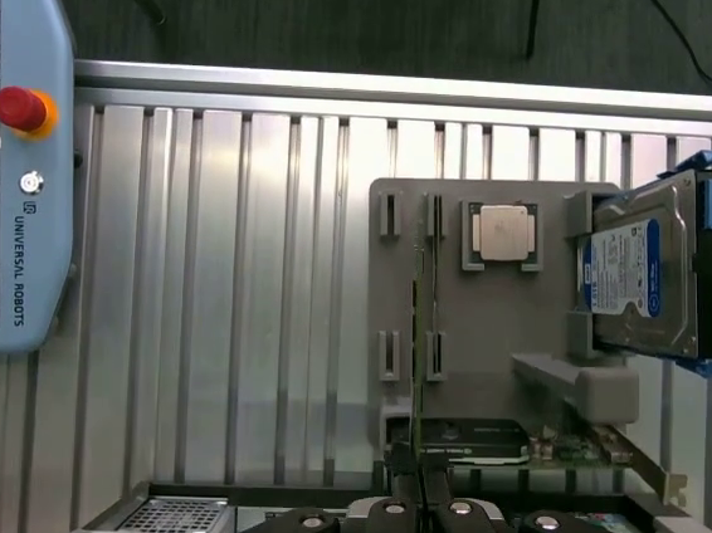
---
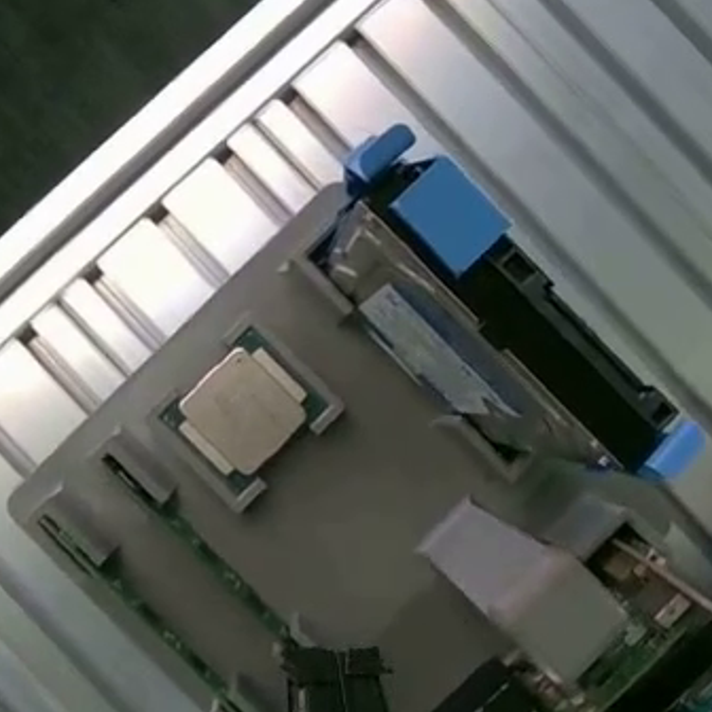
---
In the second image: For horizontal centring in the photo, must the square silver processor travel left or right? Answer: right
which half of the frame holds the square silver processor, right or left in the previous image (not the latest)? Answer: right
